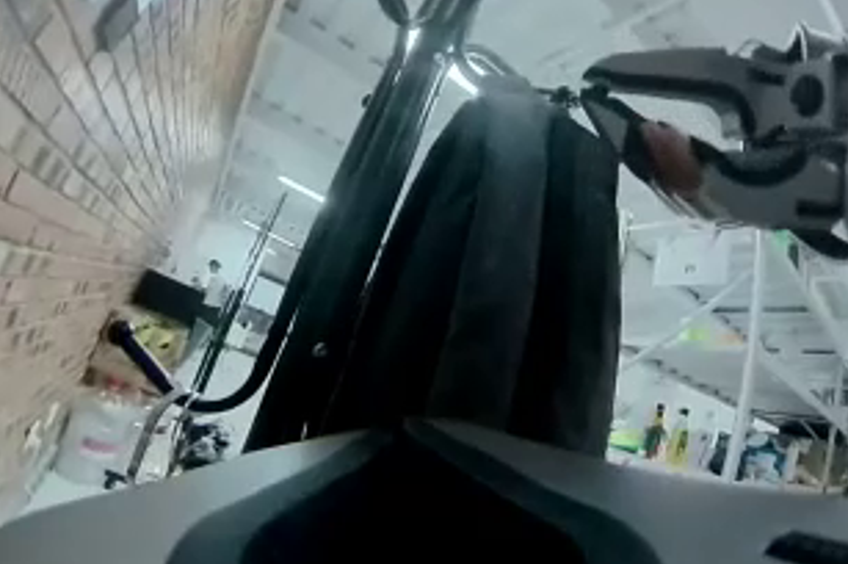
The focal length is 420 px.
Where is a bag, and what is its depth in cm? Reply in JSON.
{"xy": [476, 252], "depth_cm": 17.4}
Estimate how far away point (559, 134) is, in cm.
19.8
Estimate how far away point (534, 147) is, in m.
0.19
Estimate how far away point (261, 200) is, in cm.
380.5
